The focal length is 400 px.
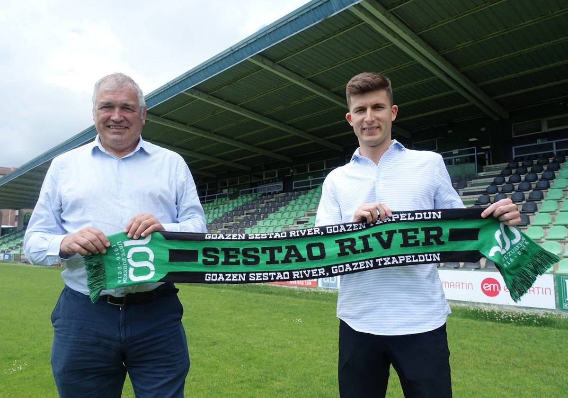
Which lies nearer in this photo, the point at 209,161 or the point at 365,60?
the point at 365,60

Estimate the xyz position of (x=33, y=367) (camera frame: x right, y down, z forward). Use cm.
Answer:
(-308, 207, 491)

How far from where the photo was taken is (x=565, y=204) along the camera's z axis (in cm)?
1142

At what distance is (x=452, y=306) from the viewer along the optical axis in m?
8.45

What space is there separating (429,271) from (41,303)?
10.5 m

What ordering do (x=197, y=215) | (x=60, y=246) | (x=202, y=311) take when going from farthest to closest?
(x=202, y=311) > (x=197, y=215) > (x=60, y=246)

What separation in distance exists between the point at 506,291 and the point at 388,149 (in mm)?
7314

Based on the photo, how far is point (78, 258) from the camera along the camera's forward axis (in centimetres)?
205

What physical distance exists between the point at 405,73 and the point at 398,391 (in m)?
11.7

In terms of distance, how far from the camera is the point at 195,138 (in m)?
22.0

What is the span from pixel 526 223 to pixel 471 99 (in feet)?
20.5

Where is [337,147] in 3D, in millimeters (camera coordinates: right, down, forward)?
(3076, -2968, 22844)

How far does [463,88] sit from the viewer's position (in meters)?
15.0

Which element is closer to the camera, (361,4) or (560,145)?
(361,4)

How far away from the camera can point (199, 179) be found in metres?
33.7

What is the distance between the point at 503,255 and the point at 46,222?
8.03 ft

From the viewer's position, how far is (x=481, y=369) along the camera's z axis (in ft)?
15.4

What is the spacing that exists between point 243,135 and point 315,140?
388 centimetres

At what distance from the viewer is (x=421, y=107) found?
55.6ft

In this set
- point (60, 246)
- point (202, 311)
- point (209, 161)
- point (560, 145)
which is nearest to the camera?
point (60, 246)

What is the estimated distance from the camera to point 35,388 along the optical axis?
4.22 metres

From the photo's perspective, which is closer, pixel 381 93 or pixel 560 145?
pixel 381 93

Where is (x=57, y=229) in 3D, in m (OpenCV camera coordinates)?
(-1.19, 0.16, 2.09)
